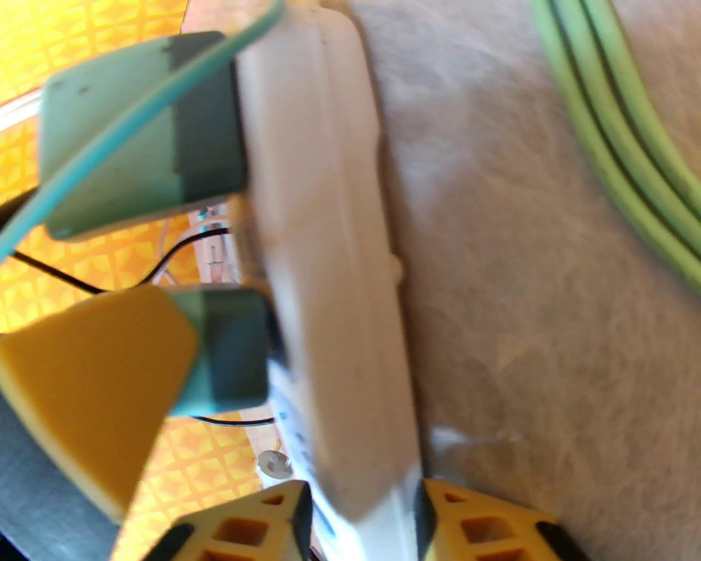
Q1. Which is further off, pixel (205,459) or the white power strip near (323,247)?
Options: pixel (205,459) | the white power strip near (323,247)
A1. pixel (205,459)

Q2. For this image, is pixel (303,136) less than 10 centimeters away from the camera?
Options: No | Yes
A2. Yes

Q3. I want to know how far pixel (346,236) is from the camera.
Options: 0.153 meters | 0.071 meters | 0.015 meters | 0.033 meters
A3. 0.071 meters

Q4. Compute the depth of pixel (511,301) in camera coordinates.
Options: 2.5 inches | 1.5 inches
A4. 2.5 inches

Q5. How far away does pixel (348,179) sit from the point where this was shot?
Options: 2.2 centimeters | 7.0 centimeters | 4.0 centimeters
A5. 7.0 centimeters

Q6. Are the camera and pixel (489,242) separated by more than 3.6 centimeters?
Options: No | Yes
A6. Yes

